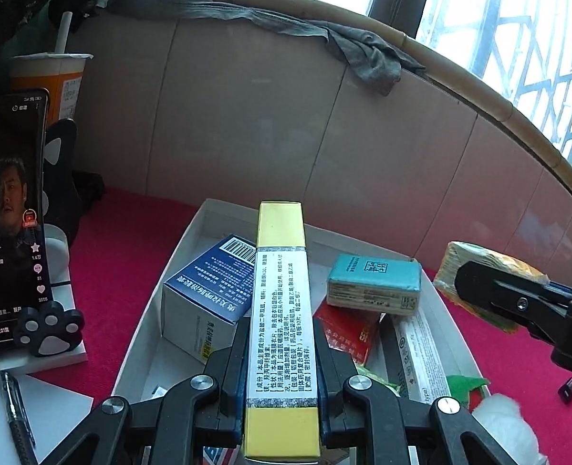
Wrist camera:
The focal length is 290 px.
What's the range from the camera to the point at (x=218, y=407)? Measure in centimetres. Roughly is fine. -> Around 7 centimetres.
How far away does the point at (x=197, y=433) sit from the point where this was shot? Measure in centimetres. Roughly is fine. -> Around 6 centimetres.
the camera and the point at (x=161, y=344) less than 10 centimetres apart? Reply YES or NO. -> NO.
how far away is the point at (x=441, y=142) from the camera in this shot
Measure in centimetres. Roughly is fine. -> Around 34 centimetres.
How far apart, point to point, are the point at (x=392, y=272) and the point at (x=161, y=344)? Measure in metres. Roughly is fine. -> Around 0.18 metres.
